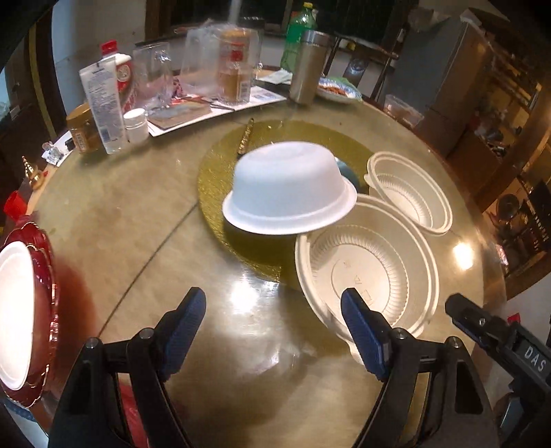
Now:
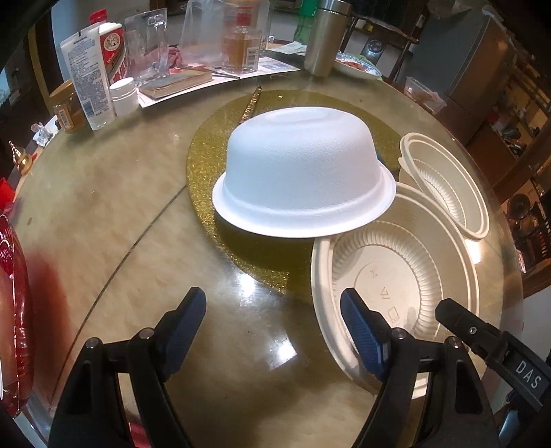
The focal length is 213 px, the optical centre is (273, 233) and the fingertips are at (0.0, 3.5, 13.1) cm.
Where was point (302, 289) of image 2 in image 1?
[293, 280]
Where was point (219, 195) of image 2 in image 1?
[228, 209]
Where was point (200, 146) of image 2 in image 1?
[207, 172]
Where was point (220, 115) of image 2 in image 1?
[220, 145]
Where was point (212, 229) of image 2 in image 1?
[222, 236]
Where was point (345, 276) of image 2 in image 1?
[324, 267]
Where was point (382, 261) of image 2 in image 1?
[354, 256]
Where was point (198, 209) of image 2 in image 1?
[209, 221]
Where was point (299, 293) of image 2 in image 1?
[291, 283]
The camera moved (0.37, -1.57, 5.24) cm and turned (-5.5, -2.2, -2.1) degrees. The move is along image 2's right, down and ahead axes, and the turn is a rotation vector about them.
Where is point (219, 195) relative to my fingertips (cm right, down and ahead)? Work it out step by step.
In image 1: (228, 209)
Lens distortion: too large to triangulate
Depth by eye: about 13.7 cm
Right of the camera = (x - centre x) * depth / focal length = (219 - 273) * 13.7 / 213 = -3.5 cm
Down from the camera = (y - centre y) * depth / focal length = (195 - 233) * 13.7 / 213 = -2.4 cm
Offset = (right, down, depth) - fingertips = (-3.5, -2.4, 13.7) - (0.0, 3.5, 13.1) = (-3.5, -5.9, 0.6) cm
Between the fingers? no
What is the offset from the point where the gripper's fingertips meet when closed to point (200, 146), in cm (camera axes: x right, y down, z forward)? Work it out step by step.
In image 1: (207, 172)
Lens distortion: too large to triangulate
Depth by eye: about 20.2 cm
Right of the camera: about -7.7 cm
Down from the camera: about -9.1 cm
Offset = (right, down, depth) - fingertips = (-7.7, -9.1, 20.2) - (0.0, 3.5, 13.1) = (-7.7, -12.6, 7.1) cm
Between the fingers? no
